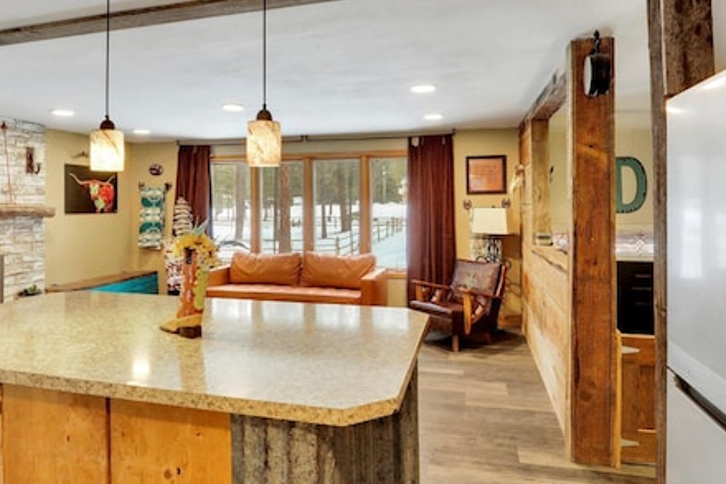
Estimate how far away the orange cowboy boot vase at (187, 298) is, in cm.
198.6
